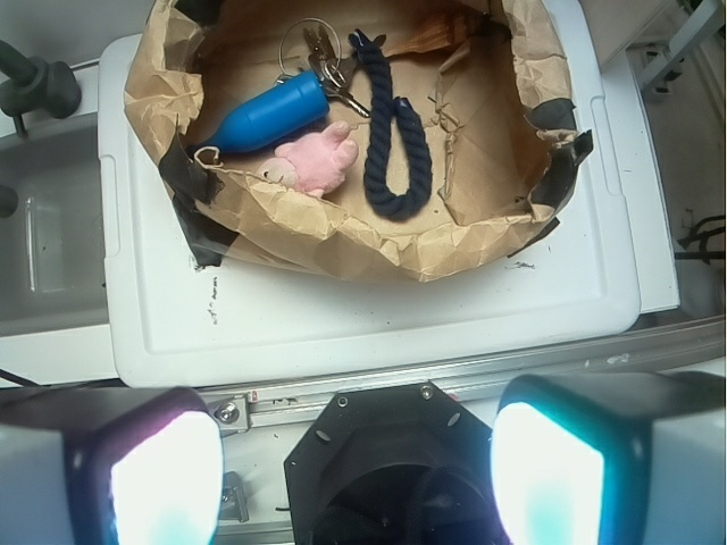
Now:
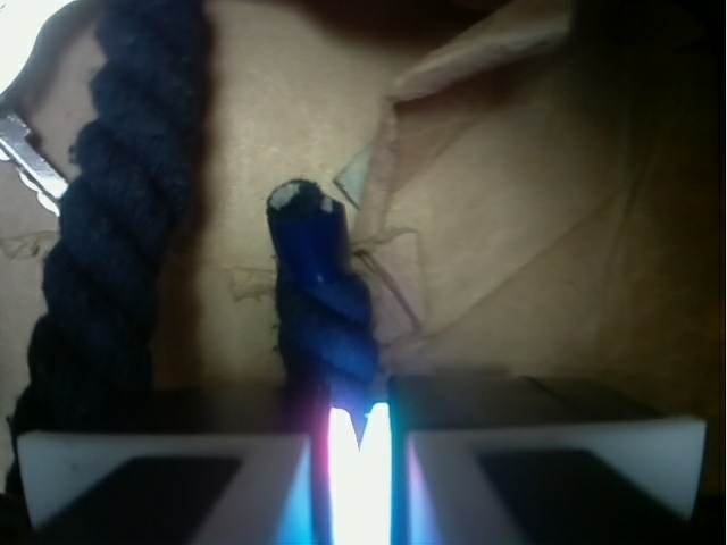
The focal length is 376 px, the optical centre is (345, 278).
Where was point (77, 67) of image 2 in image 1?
[360, 82]
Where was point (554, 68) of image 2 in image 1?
[476, 58]
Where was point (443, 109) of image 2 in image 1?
[451, 73]
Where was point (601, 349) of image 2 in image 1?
[507, 121]
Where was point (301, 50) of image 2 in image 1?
[413, 68]
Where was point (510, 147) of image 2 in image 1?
[469, 79]
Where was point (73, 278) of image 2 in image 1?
[383, 117]
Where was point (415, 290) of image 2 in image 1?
[454, 117]
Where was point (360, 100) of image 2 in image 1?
[430, 77]
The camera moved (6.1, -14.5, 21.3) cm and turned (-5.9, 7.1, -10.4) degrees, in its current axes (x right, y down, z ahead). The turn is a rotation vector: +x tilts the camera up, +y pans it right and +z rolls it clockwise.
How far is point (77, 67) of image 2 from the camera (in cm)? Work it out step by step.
In image 1: (360, 82)
Lens distortion: too large to triangulate
Depth: about 6.9 cm
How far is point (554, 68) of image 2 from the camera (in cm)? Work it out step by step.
In image 1: (476, 58)
Lens distortion: too large to triangulate
Depth: about 7.0 cm
